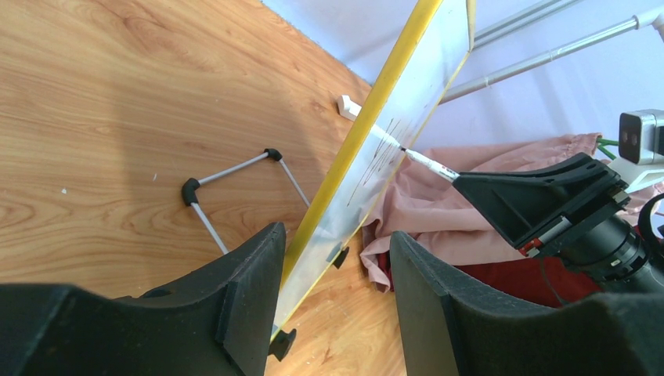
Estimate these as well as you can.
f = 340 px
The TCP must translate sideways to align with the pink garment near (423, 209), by 0.126 m to the right.
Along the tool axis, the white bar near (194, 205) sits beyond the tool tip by 0.090 m.
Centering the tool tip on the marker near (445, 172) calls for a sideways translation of 0.104 m to the right.
